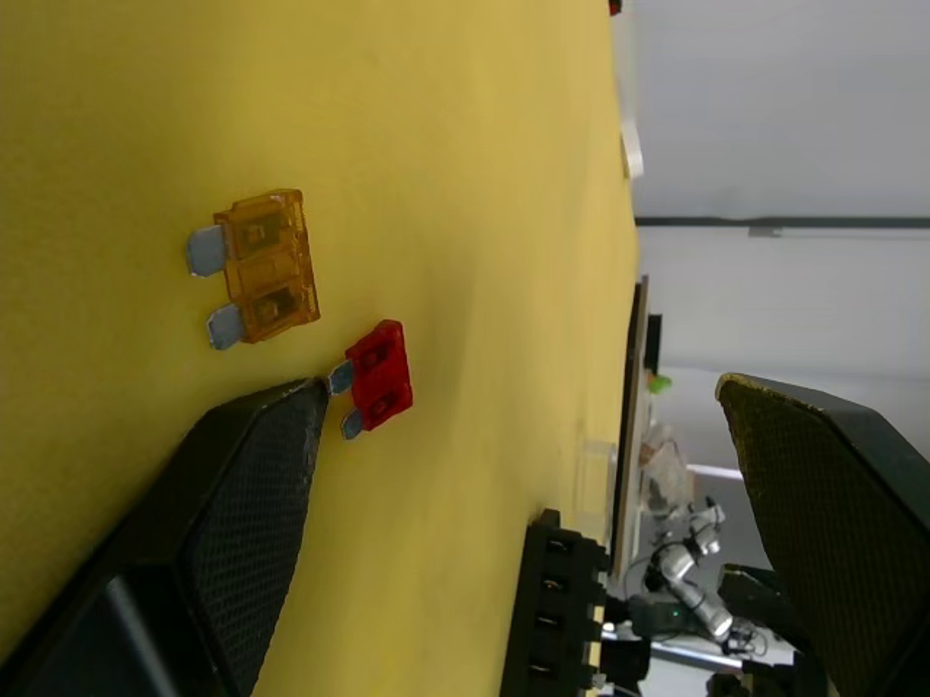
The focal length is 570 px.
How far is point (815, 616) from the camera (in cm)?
7.1
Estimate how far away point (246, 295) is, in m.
0.081
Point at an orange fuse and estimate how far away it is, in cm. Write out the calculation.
Pixel: (259, 269)
Edges: (235, 202), (277, 334)
Span in pixels = √((277 - 235)² + (334 - 202)²) = 139 px
Physical span ≈ 2.0 cm
Distance = focal length × physical span / span in pixels = 570 × 2.0 / 139 = 8.2 cm
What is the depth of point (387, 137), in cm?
11.7
